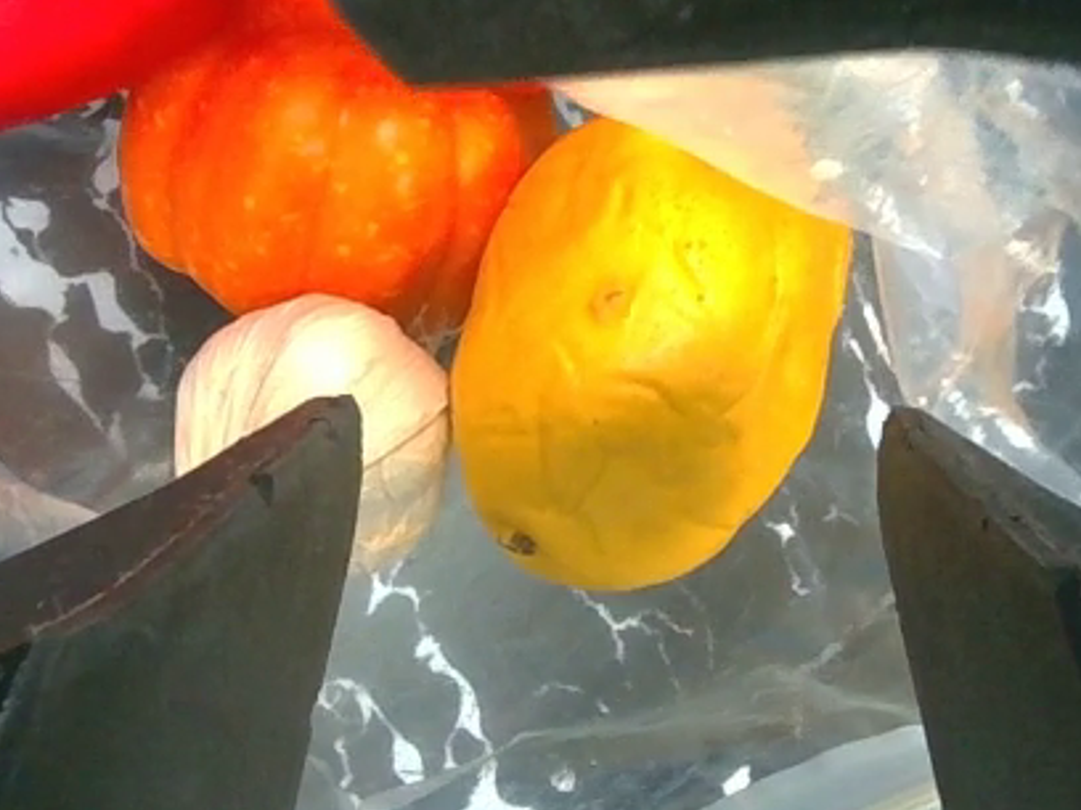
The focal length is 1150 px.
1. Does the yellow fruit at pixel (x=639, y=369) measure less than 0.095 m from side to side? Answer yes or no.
yes
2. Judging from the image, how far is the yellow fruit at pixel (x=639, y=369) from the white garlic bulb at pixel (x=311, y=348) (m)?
It's about 0.054 m.
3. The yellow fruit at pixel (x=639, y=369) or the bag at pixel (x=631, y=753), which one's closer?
It's the yellow fruit.
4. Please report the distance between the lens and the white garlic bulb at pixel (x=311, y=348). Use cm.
It's about 18.2 cm away.
